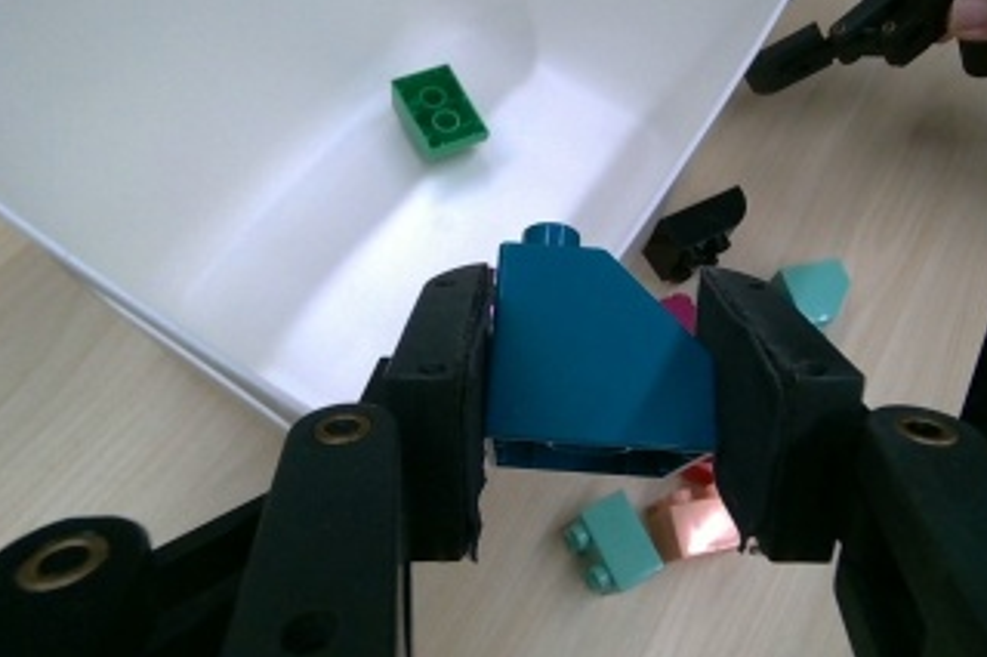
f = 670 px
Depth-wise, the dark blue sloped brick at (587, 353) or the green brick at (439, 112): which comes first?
That would be the dark blue sloped brick.
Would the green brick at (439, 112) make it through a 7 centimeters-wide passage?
yes
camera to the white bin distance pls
Roughly 23.5 centimeters from the viewpoint.
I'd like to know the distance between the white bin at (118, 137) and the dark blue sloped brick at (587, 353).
Somewhere around 21.7 centimeters.
